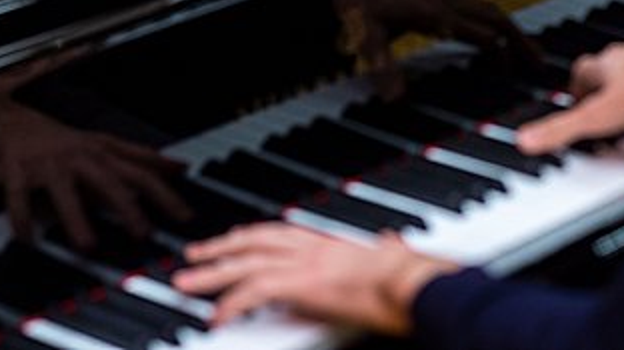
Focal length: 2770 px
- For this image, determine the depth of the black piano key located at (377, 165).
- It's roughly 106.3 cm from the lens.
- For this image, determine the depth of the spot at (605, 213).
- It's roughly 106.3 cm from the lens.
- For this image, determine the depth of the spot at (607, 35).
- It's roughly 113.7 cm from the lens.
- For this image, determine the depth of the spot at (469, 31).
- It's roughly 109.5 cm from the lens.
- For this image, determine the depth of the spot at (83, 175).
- It's roughly 100.0 cm from the lens.
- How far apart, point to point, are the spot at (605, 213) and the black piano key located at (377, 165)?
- Just about 8.9 cm.
